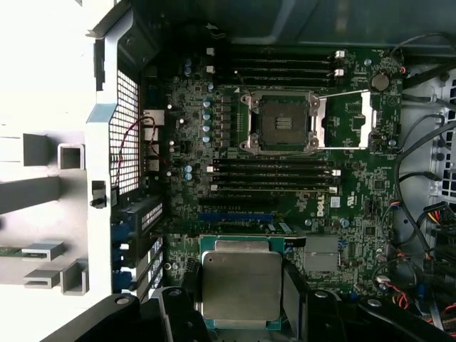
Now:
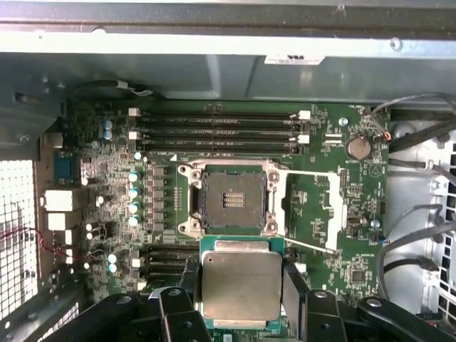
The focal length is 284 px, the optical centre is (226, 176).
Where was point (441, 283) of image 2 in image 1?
[443, 191]
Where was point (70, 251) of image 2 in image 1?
[157, 161]
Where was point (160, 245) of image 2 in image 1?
[225, 159]
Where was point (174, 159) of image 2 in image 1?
[238, 91]
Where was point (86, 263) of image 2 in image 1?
[169, 172]
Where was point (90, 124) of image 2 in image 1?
[172, 63]
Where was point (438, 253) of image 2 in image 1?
[440, 168]
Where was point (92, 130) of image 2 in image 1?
[174, 68]
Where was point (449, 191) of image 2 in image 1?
[450, 117]
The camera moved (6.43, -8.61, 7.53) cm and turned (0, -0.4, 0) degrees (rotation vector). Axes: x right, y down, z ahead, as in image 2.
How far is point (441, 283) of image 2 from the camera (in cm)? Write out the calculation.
Same point in image 1: (443, 191)
Lens distortion: small
Without the rotation = (443, 191) rotated by (0, 0.4, 0) degrees = (446, 191)
Shift in y = 191 - 283 = -92 px
Pixels from centre = 191 - 176 = 15 px
Depth = (focal length * move down - pixels from centre * move ahead) / shift = (284 * (-8.61) - 15 * 7.53) / (-92) = (-2445.24 - 112.95) / (-92) = -2558.19 / (-92) = 27.8 cm
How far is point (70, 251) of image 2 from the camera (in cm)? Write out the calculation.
Same point in image 1: (157, 161)
Lens distortion: small
Without the rotation = (157, 161) rotated by (0, 0.4, 0) degrees = (159, 161)
Shift in y = 161 - 251 = -90 px
Pixels from centre = 161 - 176 = -15 px
Depth = (focal length * move down - pixels from centre * move ahead) / shift = (284 * (-8.61) - (-15) * 7.53) / (-90) = (-2445.24 - (-112.95)) / (-90) = -2332.29 / (-90) = 25.9 cm
